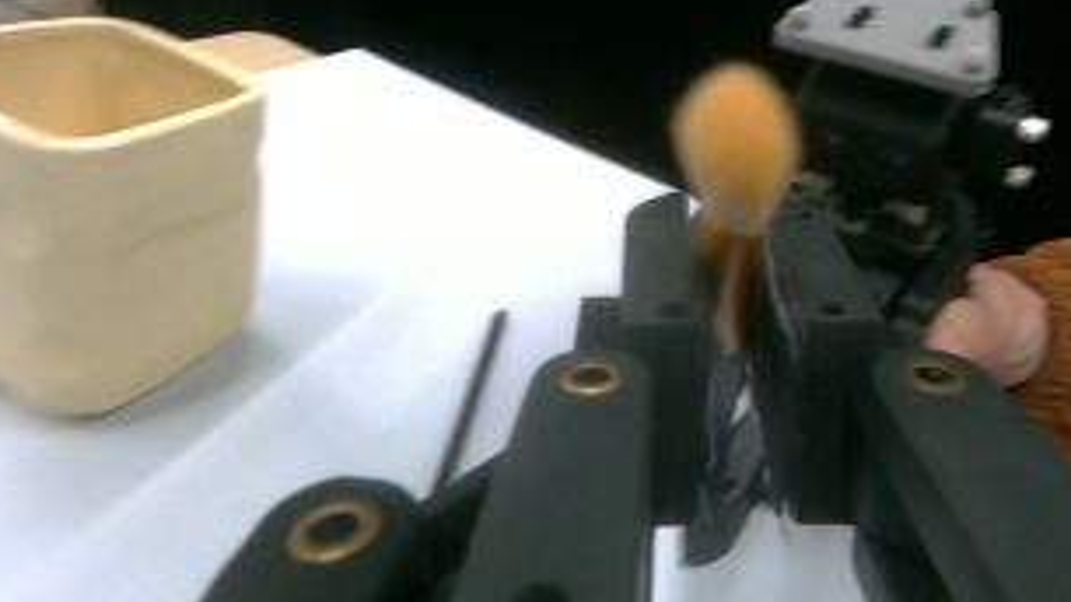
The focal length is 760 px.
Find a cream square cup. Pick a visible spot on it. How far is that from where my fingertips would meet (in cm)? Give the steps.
Where the fingertips would meet: at (713, 261), depth ≈ 11.4 cm
Cream square cup: at (120, 299), depth ≈ 24.0 cm
Ahead = object depth − fingertip depth = 24.0 − 11.4 = 12.6 cm
Right of the fingertips ≈ -17.8 cm
Down from the fingertips ≈ 2.1 cm
Distance = √(ahead² + right² + down²) = √(12.6² + (-17.8)² + 2.1²) = 21.9 cm
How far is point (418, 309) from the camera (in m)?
0.360
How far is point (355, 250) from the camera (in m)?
0.385
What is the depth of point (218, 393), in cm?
28.5
